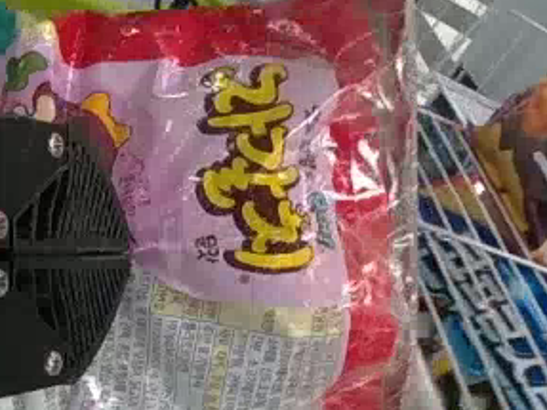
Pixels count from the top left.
(1) Give me the direct distance from the spot at (528, 292) to the spot at (492, 369). (in centimetres)
Solution: about 6.3 centimetres
(2) Give the depth of the spot at (492, 369) relative to the camera. (in centimetres)
Solution: about 47.4 centimetres
(3) I want to know how far the spot at (81, 231) is from the spot at (492, 185). (in centimetres)
Solution: about 43.2 centimetres
(4) the depth at the spot at (492, 185) in centimetres?
Solution: about 54.2 centimetres
(5) How far does the spot at (528, 365) sit from the spot at (44, 355) in centimetres?
Solution: about 39.3 centimetres
(6) What distance is the spot at (56, 206) from the camera at in centimetres?
Solution: about 15.4 centimetres
(7) distance from camera to the spot at (44, 355) in centimetres?
Solution: about 14.8 centimetres
